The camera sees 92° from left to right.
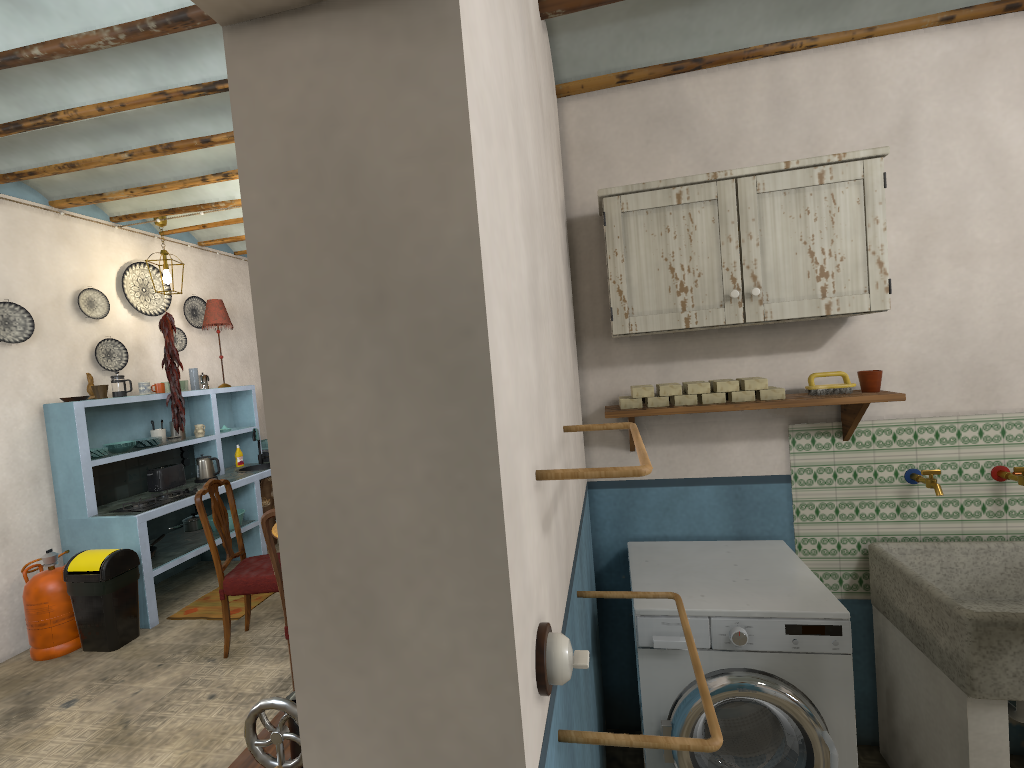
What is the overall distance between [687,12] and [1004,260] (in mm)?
1441

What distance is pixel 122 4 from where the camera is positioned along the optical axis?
1.872 meters

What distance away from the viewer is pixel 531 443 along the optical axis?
2.611 ft

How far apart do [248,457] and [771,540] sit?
4.994 meters

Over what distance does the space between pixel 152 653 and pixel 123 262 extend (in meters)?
3.077

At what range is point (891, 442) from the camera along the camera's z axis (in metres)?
1.865

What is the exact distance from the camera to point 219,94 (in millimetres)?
2608

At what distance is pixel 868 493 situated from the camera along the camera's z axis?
1.891 meters

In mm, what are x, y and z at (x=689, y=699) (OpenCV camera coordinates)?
(529, 941, 1469)

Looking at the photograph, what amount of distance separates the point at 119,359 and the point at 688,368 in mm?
4424

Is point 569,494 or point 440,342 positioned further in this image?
point 569,494

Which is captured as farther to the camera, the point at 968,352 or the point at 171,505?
the point at 171,505

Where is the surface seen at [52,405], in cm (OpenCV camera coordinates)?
(-322.3, 15.1, 345.3)

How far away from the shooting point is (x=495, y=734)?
592mm

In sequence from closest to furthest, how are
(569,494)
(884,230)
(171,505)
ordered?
(569,494) < (884,230) < (171,505)

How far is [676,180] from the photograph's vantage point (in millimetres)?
1708

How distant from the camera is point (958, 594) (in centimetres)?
180.2

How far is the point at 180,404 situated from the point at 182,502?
32.75 inches

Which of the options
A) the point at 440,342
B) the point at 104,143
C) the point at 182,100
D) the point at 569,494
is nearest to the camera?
the point at 440,342

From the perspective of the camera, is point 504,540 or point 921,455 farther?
point 921,455

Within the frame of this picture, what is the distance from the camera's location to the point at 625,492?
2078 millimetres

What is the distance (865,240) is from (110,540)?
15.177 feet

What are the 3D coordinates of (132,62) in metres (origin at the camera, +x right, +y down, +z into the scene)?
(-1.756, -1.488, 2.278)
